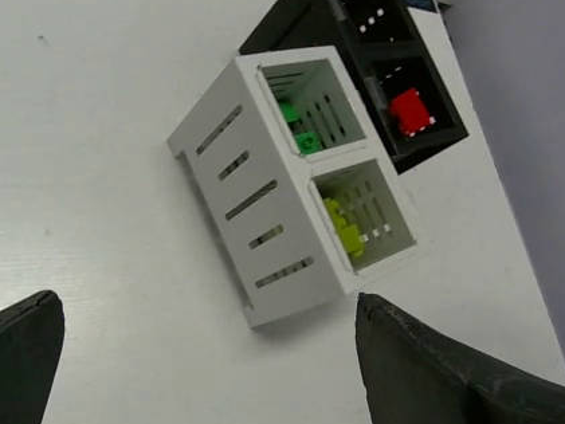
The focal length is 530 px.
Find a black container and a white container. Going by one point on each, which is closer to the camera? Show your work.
Black container: pixel (389, 66), depth ≈ 48.3 cm
White container: pixel (265, 189), depth ≈ 40.2 cm
Compare the depths: 40.2 < 48.3
Answer: white container
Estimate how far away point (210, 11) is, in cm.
56.3
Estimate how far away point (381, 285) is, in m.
0.558
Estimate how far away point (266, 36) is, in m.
0.522
